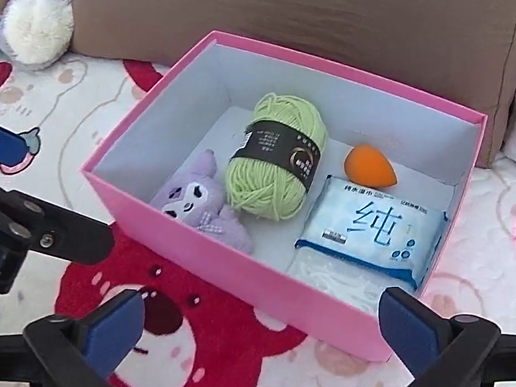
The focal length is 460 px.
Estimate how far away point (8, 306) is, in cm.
40.7
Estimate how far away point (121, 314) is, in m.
0.12
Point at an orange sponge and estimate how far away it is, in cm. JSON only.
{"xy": [368, 166], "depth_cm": 42.9}
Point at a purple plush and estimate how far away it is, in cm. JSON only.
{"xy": [199, 208], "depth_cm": 41.6}
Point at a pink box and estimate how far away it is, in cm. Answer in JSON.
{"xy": [239, 259], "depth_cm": 31.4}
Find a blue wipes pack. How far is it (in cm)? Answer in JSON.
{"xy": [375, 229], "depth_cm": 40.2}
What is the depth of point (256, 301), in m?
0.38
